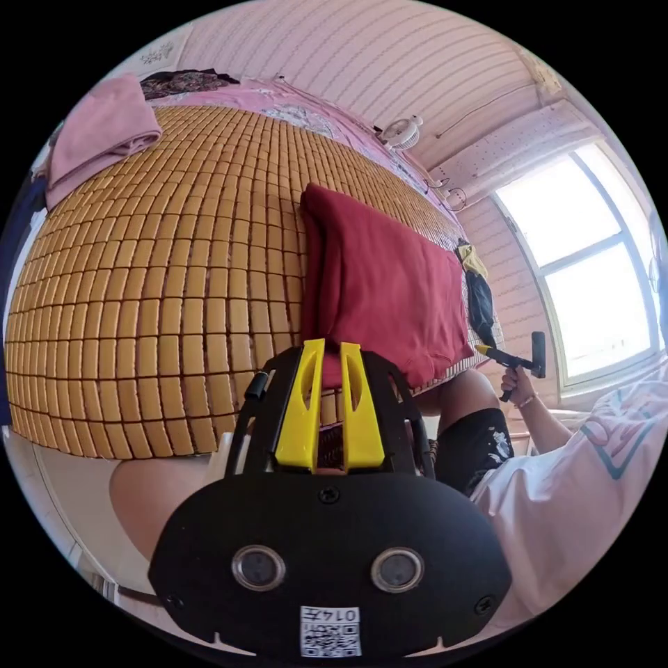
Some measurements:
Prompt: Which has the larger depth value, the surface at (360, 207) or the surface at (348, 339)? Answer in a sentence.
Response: Of the pair the surface at (360, 207) and the surface at (348, 339), the one farther out is the surface at (360, 207).

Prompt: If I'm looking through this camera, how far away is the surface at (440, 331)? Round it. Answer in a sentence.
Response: The camera sees the surface at (440, 331) at a depth of 39 centimetres.

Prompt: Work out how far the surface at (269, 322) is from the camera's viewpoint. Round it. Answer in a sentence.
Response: The range from the camera to the surface at (269, 322) is 21 centimetres.

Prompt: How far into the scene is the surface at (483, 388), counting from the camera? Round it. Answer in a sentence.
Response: The surface at (483, 388) sits 46 centimetres from the camera.

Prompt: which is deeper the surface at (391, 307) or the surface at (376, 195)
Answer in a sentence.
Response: In terms of distance to the camera, between the surface at (391, 307) and the surface at (376, 195) the larger belongs to the surface at (376, 195).

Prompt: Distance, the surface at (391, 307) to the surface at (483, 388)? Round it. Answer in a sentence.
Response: The real-world distance between the surface at (391, 307) and the surface at (483, 388) is approximately 42 centimetres.

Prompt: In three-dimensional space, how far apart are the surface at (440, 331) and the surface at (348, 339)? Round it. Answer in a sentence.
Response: The actual distance between the surface at (440, 331) and the surface at (348, 339) is close to 26 centimetres.

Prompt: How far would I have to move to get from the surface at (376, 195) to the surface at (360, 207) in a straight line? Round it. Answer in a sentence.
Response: The segment joining the surface at (376, 195) and the surface at (360, 207) has a length of 30 centimetres.

